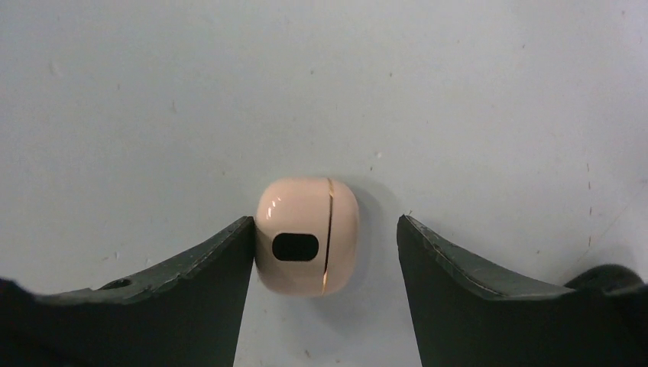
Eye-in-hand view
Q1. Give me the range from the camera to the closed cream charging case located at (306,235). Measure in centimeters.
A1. 13.0 cm

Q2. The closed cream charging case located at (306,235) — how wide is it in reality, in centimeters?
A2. 4.1 cm

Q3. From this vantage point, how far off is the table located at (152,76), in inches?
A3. 5.2 in

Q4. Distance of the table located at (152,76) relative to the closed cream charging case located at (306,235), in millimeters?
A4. 89 mm

